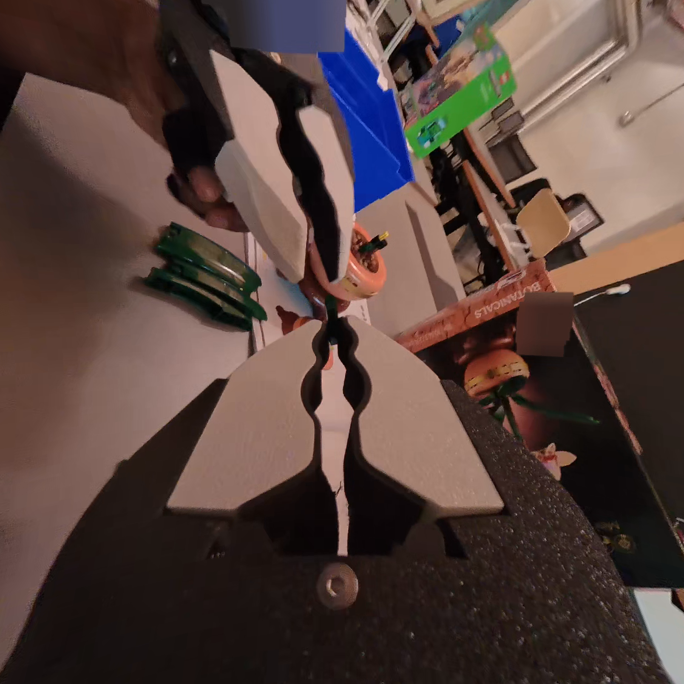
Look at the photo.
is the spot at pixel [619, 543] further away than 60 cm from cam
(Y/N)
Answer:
N
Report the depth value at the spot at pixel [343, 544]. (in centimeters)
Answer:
26.2 cm
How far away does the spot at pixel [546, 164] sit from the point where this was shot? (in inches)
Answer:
188.3 in
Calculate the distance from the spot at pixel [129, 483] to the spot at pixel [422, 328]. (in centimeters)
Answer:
37.6 cm
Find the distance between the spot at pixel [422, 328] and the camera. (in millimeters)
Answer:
413 mm
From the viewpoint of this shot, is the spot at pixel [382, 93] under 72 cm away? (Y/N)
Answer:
Y
